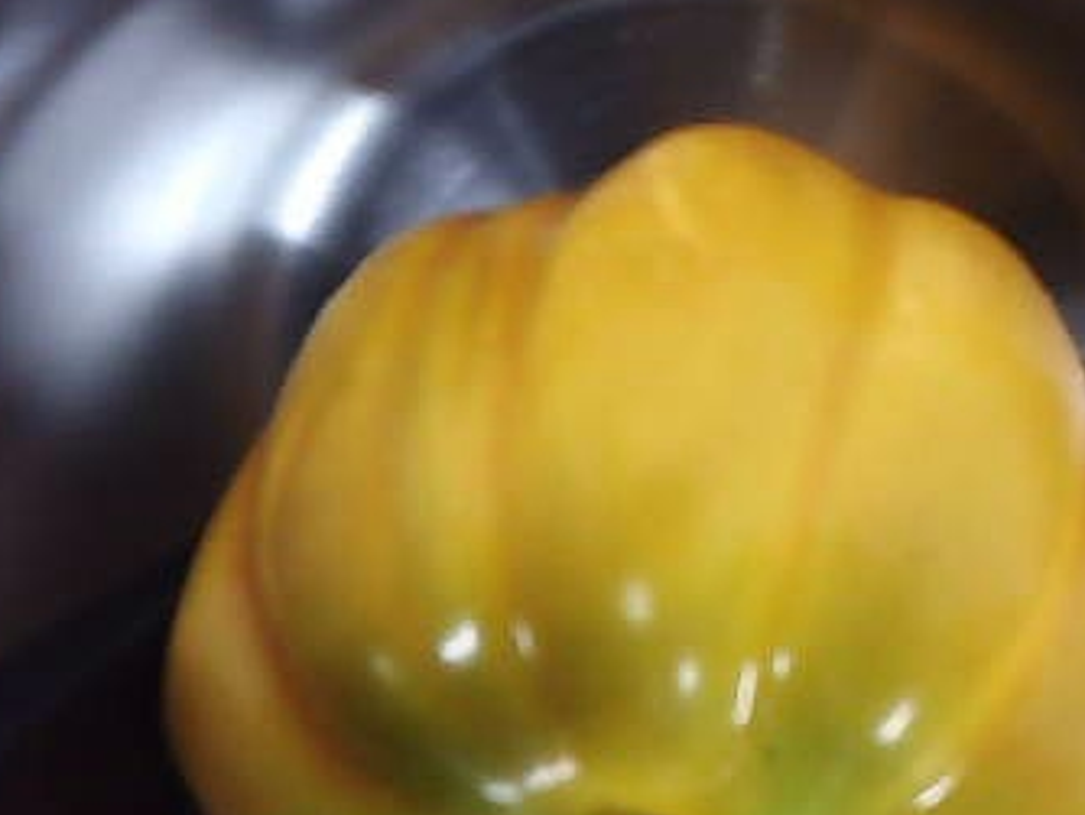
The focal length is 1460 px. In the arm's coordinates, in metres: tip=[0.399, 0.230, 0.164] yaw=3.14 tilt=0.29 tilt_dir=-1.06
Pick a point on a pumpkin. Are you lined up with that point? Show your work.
Pumpkin: at (713, 573)
Going straight down, the gripper lands at: (717, 577)
Gap right in the picture ≈ 0.005 m
Gap up in the picture ≈ 0.016 m
Picture right, in the arm's axes = (cos(yaw), sin(yaw)) = (cos(3.14), sin(3.14)) = (-1.000, 0.002)
Picture up, in the arm's axes = (-sin(yaw), cos(yaw)) = (-0.002, -1.000)
Move = gap right * picture right + gap up * picture up = 0.005 * (-1.000, 0.002) + 0.016 * (-0.002, -1.000) = (-0.005, -0.016) m
New position = tip + move = (0.399, 0.230) + (-0.005, -0.016) = (0.394, 0.214) m
Length of the move = sqrt((-0.005)^2 + (-0.016)^2) = 0.017 m
Lined up (within 0.02 m)? 0.017 < 0.02, so yes
